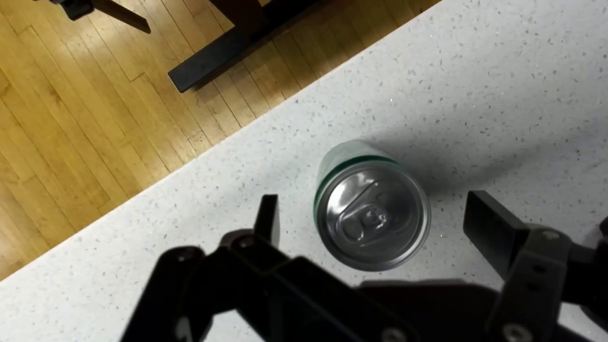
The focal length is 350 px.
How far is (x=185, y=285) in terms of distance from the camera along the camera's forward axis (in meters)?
0.095

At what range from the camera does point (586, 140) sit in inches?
10.13

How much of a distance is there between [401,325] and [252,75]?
3.734 ft

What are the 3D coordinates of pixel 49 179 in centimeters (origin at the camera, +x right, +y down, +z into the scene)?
(-91.9, 3.1, 124.8)

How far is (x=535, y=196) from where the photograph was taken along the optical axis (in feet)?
0.866

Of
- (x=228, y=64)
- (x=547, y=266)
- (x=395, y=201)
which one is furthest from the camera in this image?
(x=228, y=64)

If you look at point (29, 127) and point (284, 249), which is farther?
point (29, 127)

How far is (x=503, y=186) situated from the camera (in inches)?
10.43

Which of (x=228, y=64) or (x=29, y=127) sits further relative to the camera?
(x=29, y=127)

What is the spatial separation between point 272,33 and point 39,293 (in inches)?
38.24

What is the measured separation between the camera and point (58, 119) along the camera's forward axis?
3.975 feet

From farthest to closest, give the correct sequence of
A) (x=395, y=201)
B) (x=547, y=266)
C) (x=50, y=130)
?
(x=50, y=130), (x=395, y=201), (x=547, y=266)

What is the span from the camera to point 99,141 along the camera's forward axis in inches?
47.78

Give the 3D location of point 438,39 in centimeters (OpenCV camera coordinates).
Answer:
(9.7, -9.6, 25.6)

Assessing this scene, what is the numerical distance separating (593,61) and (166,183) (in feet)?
1.082

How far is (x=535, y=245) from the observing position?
0.113 metres

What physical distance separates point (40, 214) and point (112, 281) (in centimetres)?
127.7

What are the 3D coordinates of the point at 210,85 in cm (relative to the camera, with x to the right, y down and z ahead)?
(-31.9, -28.3, 115.6)

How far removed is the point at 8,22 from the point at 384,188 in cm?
152.9

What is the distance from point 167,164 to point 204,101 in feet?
0.832

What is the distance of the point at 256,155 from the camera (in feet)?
0.887

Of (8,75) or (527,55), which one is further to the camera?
(8,75)

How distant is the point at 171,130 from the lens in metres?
1.188
